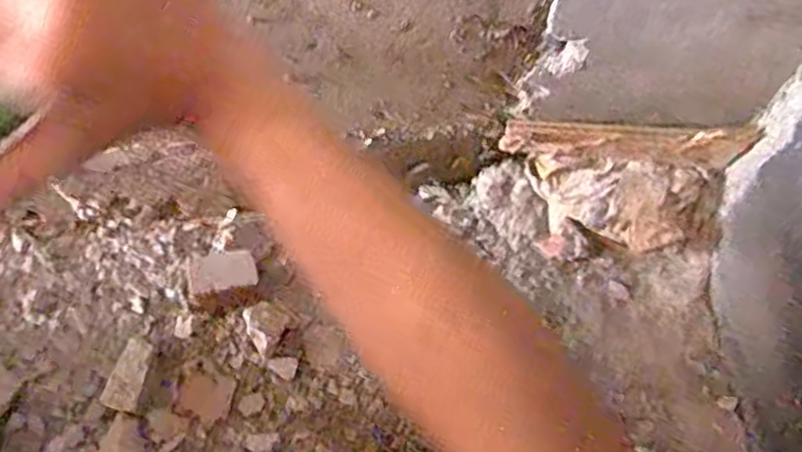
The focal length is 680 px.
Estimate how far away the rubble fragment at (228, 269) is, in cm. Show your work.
Endpoints: (189, 278), (257, 268)
Actual span ≈ 6.6 cm
Apparent span = √((257 − 189)² + (278 − 268)²) = 69 px
Distance = focal length × actual span / apparent span = 680 × 6.6 / 69 = 65.0 cm
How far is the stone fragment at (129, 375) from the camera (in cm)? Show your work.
Endpoints: (142, 338), (115, 410)
Actual span ≈ 7.1 cm
Apparent span = √((142 − 115)² + (410 − 338)²) = 77 px
Distance = focal length × actual span / apparent span = 680 × 7.1 / 77 = 62.7 cm
